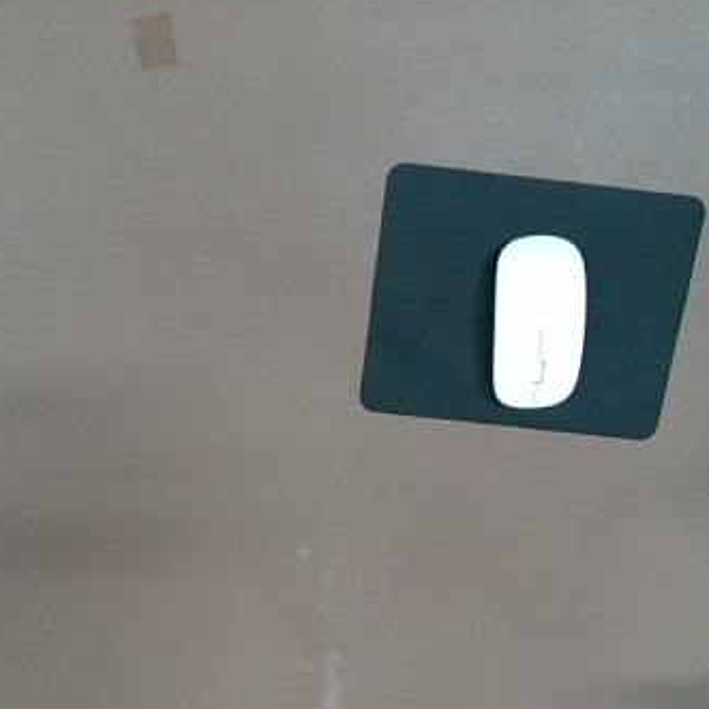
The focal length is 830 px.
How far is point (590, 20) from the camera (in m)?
0.506
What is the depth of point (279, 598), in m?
0.612
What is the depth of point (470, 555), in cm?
60.1
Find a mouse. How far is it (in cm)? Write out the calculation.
Location: (542, 279)
Endpoints: (539, 234), (539, 408)
Size in the image = 408 - 234 = 174 px
Actual size: about 11.2 cm
Distance from the camera = focal length * actual size / size in the image = 830 * 11.2 / 174 = 53.4 cm
